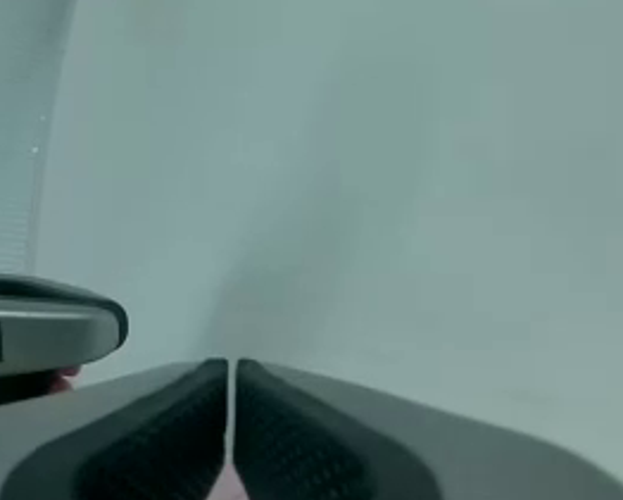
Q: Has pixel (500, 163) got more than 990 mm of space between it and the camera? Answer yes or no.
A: no
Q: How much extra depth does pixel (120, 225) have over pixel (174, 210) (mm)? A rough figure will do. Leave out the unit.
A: 120
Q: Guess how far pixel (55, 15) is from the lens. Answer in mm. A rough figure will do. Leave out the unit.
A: 763
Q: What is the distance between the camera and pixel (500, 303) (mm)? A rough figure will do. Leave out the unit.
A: 437
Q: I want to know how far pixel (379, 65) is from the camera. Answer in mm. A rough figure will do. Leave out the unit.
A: 501
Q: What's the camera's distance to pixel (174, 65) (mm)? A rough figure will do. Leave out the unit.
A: 788
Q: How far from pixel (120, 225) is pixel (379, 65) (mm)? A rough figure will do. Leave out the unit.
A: 763
